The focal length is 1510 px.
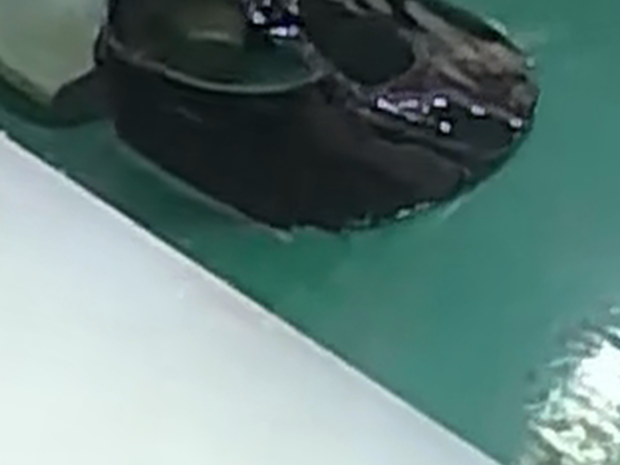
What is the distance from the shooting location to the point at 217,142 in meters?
0.629

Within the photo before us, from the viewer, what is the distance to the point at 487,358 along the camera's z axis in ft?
1.889

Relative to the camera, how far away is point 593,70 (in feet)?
2.266

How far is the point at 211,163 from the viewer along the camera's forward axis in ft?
2.104

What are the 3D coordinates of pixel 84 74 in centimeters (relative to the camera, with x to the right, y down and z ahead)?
(-9.1, -6.4, 62.9)

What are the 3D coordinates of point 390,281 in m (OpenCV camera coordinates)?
(0.031, 0.019, 0.589)

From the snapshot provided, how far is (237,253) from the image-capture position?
59.5 centimetres

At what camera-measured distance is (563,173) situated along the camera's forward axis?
613 millimetres

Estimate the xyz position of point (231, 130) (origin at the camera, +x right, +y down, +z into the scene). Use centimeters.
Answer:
(-3.1, -4.2, 62.1)

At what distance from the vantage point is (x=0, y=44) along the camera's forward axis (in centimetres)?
65.8

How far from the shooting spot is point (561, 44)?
2.310 feet

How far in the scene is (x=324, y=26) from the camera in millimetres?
645
